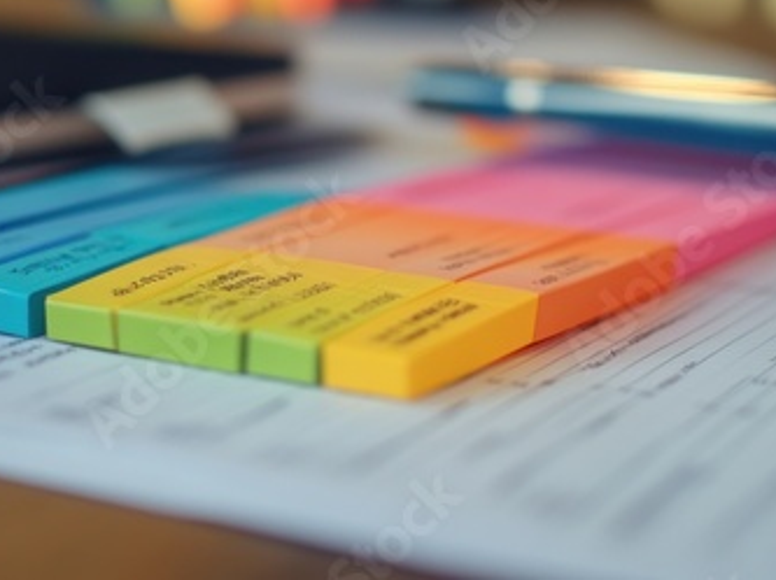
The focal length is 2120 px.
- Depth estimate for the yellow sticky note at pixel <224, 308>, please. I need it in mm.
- Approximately 280mm.
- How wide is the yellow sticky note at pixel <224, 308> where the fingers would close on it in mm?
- Looks like 13mm.
